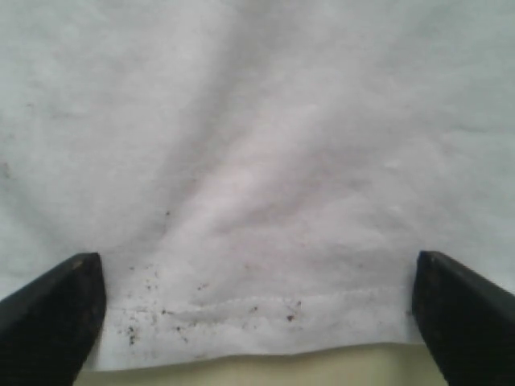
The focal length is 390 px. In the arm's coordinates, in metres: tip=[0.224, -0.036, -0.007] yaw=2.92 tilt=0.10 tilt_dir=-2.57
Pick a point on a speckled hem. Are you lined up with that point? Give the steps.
Speckled hem: pixel (242, 310)
Going straight down, the gripper lands at: (261, 280)
Gap right in the image ≈ -0.005 m
Gap up in the image ≈ -0.008 m
Image right, in the arm's axes = (cos(yaw), sin(yaw)) = (cos(2.92), sin(2.92)) = (-0.976, 0.220)
Image up, in the arm's axes = (-sin(yaw), cos(yaw)) = (-0.220, -0.976)
Move = gap right · image right + gap up · image up = -0.005 · (-0.976, 0.220) + (-0.008) · (-0.220, -0.976) = (0.007, 0.007) m
New position = tip + move = (0.224, -0.036) + (0.007, 0.007) = (0.231, -0.029) m
Distance to move = √(0.007² + 0.007²) = 0.010 m
Lined up (within 0.02 m)? 0.010 < 0.02, so yes
